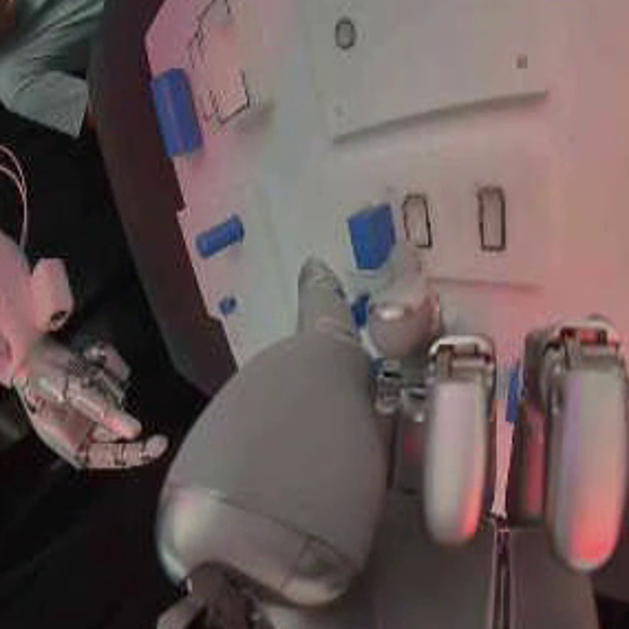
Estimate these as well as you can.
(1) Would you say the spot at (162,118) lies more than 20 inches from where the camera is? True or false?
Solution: False.
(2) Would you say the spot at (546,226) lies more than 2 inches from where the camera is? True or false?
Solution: True.
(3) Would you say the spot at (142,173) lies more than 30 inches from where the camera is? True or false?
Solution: False.
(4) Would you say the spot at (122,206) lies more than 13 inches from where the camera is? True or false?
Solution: True.
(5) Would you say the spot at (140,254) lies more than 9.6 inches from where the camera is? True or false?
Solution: True.
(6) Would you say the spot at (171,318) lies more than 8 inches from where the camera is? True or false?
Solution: True.
